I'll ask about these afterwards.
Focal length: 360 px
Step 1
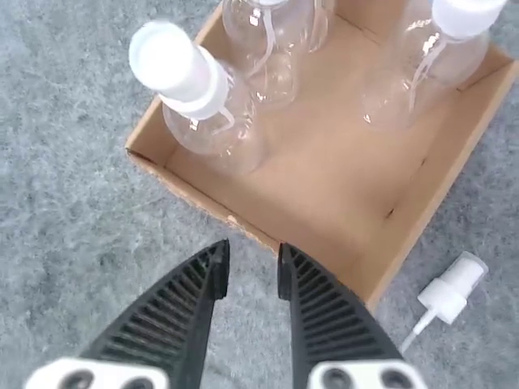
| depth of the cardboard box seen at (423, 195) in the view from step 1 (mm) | 208 |
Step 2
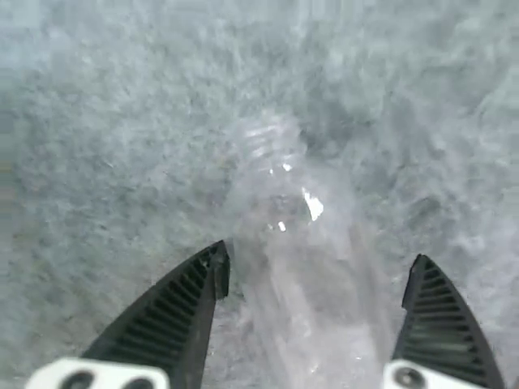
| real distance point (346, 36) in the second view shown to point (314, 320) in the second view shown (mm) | 112 |
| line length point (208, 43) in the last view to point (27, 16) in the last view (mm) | 57 |
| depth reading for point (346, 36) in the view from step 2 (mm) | 128 |
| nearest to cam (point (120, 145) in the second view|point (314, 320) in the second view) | point (120, 145) in the second view |
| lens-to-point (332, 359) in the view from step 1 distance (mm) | 82 |
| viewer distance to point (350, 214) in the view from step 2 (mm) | 144 |
